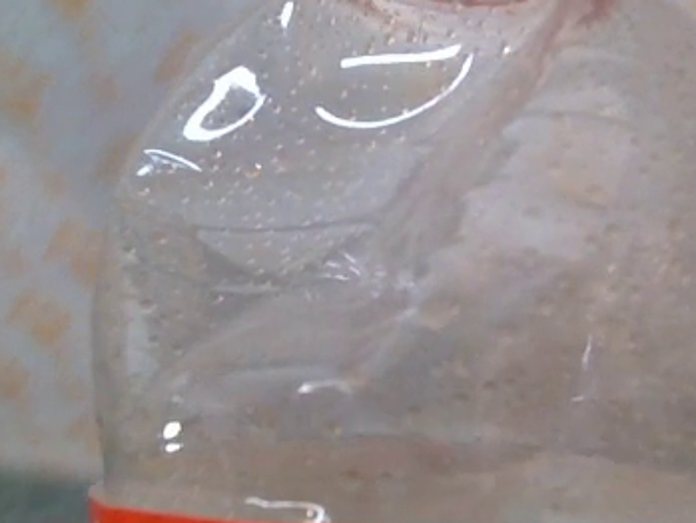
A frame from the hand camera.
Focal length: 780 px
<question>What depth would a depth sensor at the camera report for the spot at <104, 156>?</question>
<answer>541 millimetres</answer>
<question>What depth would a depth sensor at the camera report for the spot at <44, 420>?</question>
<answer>722 millimetres</answer>
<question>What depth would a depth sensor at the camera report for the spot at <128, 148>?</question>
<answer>530 millimetres</answer>
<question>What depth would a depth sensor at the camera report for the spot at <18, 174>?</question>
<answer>578 millimetres</answer>
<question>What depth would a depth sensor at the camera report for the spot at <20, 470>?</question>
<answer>749 millimetres</answer>
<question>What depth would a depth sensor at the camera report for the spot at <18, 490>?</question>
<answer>726 millimetres</answer>
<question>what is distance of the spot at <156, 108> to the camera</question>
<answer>508 millimetres</answer>
